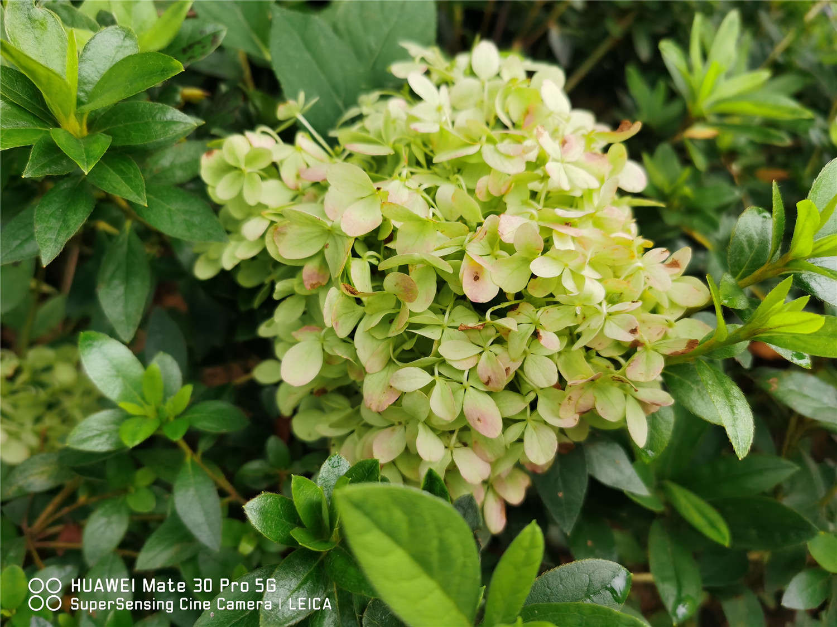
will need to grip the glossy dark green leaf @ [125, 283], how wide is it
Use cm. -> 2.2 centimeters
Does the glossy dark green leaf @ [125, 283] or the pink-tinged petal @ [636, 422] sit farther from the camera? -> the glossy dark green leaf
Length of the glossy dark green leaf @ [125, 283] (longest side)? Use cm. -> 4.6 centimeters
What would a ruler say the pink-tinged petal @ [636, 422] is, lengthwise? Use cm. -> 1.7 centimeters
